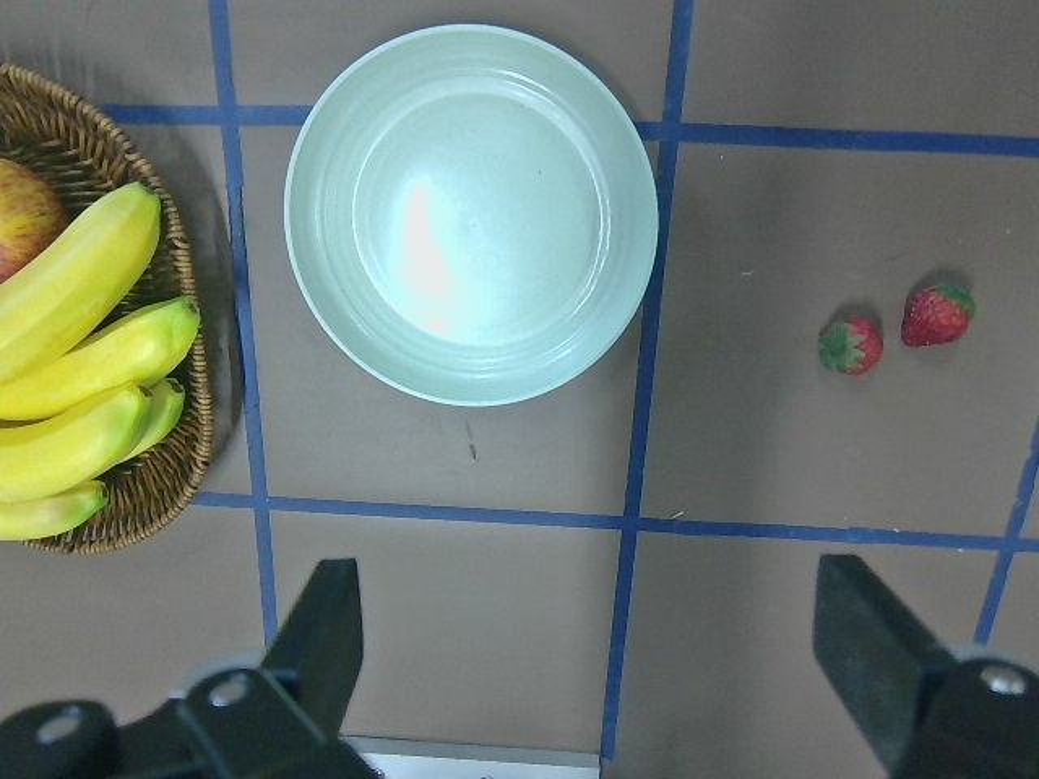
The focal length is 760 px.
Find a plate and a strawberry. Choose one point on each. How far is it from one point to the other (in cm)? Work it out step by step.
Plate: at (471, 193), depth ≈ 41.0 cm
Strawberry: at (939, 312), depth ≈ 40.0 cm
Offset in the image plane ≈ 25.6 cm
Depth offset = 41.0 − 40.0 = 1.0 cm
Total distance = √(offset in the image plane² + depth offset²) = √(25.6² + 1.0²) = 25.6 cm
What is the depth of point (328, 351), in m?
0.45
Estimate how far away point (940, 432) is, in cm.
45.2
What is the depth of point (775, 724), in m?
0.53
